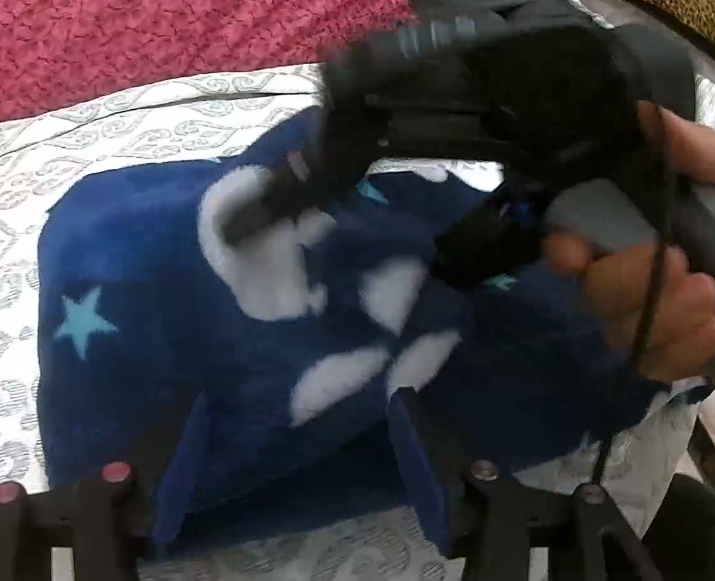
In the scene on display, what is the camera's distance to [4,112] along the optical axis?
25.3cm

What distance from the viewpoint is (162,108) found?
0.338m

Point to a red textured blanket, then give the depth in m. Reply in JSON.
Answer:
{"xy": [95, 6], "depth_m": 0.252}

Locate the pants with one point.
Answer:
(190, 342)

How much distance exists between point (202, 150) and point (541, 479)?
0.359 meters

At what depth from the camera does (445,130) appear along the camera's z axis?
0.102 m

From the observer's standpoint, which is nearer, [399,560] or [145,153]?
[399,560]

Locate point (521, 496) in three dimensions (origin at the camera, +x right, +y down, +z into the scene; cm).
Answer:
(3.7, 4.3, 6.9)

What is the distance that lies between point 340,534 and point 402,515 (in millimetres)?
26

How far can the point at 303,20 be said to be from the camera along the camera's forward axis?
42.0 centimetres

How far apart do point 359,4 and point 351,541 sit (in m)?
0.604

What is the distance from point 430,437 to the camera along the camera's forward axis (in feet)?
0.302

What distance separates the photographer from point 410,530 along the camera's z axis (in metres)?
0.134

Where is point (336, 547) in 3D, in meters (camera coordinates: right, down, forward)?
(-0.005, 0.100, 0.128)

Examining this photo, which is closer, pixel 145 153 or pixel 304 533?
pixel 304 533

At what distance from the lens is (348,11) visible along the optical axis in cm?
45.1

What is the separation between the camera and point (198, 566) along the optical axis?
11.1cm

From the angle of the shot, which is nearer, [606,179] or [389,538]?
[606,179]

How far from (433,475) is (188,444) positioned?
0.201 feet
